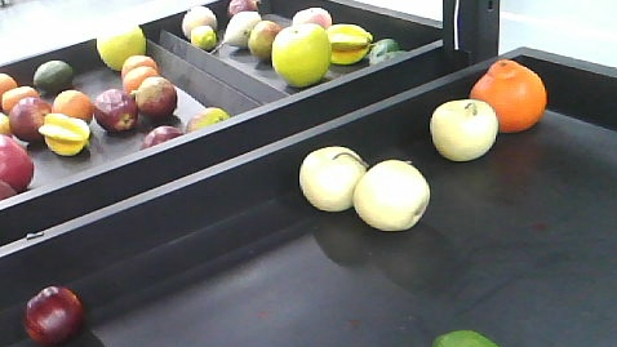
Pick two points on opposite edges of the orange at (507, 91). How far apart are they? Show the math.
Physical span ≈ 9.6 cm
Edge pixels: (487, 71), (538, 121)
Apparent span = √((538 - 487)² + (121 - 71)²) = 71 px
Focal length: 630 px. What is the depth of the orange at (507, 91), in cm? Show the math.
Depth = focal length × physical span / apparent span = 630 × 9.6 / 71 = 85.2 cm
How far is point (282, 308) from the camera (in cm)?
68.4
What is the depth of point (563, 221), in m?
0.71
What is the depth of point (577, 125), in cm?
88.0
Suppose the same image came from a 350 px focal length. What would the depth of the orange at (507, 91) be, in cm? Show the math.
Depth = focal length × physical span / apparent span = 350 × 9.6 / 71 = 47.3 cm
